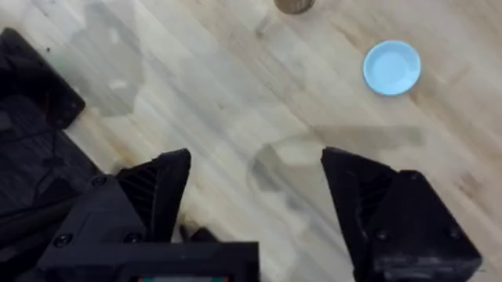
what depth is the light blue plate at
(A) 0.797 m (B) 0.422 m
B
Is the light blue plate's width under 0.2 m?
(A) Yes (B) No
A
